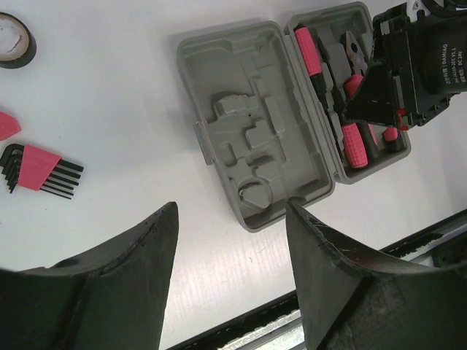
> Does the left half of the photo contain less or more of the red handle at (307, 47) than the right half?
Less.
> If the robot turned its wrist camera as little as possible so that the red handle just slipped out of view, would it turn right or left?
Left.
